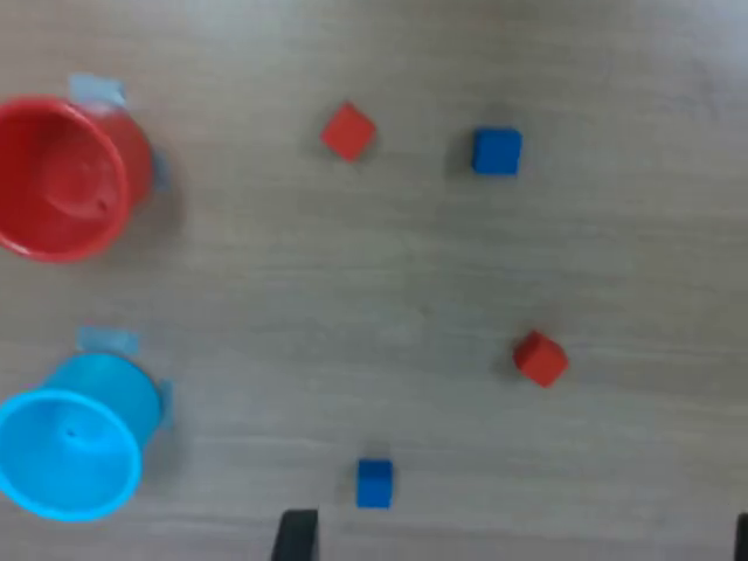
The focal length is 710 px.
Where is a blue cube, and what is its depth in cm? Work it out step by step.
Pixel: (497, 151)
Edge pixels: (473, 151), (520, 151)
Apparent size = 520 − 473 = 47 px
True size ≈ 2.8 cm
Depth = focal length × true size / apparent size = 710 × 2.8 / 47 = 42.3 cm
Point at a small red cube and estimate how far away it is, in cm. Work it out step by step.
Pixel: (348, 133)
Edge pixels: (334, 151), (363, 114)
Apparent size = √((363 − 334)² + (151 − 114)²) = 47 px
True size ≈ 2.8 cm
Depth = focal length × true size / apparent size = 710 × 2.8 / 47 = 42.3 cm
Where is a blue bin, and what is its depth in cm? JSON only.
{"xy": [76, 433], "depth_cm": 53.5}
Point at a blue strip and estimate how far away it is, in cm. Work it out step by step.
Pixel: (95, 339)
Edge pixels: (78, 337), (138, 344)
Apparent size = √((138 − 78)² + (344 − 337)²) = 60 px
True size ≈ 4.2 cm
Depth = focal length × true size / apparent size = 710 × 4.2 / 60 = 49.7 cm
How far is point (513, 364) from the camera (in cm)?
51.9
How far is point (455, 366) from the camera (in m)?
0.52
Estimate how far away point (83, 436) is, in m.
0.54
